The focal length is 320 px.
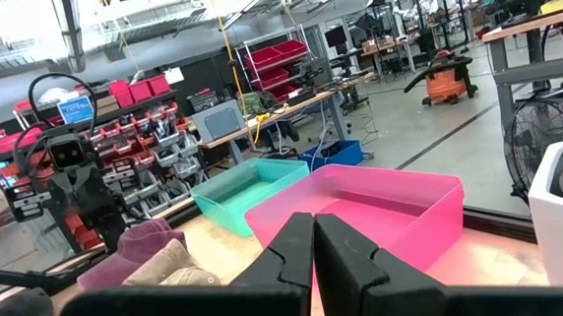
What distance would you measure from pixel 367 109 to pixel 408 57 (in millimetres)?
1090

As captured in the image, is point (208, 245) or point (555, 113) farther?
point (555, 113)

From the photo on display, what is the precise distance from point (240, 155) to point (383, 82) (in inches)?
128.44

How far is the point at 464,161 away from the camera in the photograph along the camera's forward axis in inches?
89.26

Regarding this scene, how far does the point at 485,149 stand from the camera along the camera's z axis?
2332 millimetres

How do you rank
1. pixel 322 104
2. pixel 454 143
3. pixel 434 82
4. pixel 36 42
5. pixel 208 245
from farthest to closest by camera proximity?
pixel 36 42 > pixel 434 82 > pixel 322 104 > pixel 454 143 > pixel 208 245

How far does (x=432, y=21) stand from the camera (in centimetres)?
448.8

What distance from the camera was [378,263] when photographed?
0.223ft

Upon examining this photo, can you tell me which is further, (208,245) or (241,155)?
(241,155)

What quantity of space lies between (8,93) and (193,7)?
8.609 ft

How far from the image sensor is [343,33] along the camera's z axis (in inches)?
174.37

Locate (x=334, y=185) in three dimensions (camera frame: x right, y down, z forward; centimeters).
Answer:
(9.3, 4.9, 56.9)

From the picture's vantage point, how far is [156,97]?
2219mm

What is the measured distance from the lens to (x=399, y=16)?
4683 millimetres

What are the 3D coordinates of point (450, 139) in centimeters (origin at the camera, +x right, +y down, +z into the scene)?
(143.5, -15.8, 272.8)

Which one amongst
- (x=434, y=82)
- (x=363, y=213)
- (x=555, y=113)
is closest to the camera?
(x=363, y=213)

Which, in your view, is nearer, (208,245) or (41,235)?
(208,245)

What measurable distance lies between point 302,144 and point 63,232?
2.425 metres

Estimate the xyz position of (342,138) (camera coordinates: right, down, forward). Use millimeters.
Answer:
(610, -196, 3250)

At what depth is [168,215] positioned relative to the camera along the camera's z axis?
0.768 meters

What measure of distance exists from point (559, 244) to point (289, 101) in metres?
2.605

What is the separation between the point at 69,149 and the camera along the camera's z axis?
51.6 centimetres

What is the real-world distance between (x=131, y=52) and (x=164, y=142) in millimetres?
3023
